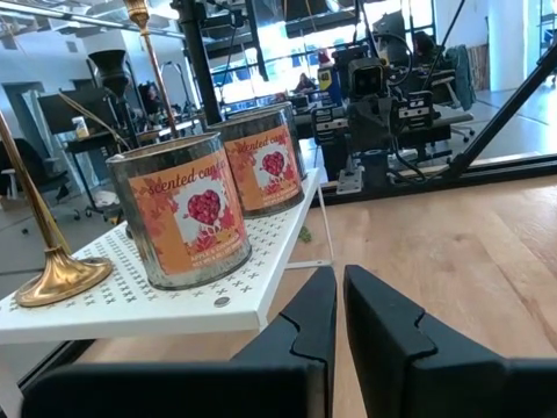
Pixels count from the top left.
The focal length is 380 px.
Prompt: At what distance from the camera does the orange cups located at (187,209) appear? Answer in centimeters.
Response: ~22.8 centimeters.

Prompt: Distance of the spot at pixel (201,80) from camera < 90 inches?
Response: Yep.

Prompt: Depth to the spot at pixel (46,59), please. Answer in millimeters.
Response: ~4751 millimeters.

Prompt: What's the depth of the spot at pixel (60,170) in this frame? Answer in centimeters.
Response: ~499.6 centimeters.

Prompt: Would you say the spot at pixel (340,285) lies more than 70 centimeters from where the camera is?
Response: Nope.

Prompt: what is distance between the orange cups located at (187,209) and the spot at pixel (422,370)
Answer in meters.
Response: ~0.193 meters.

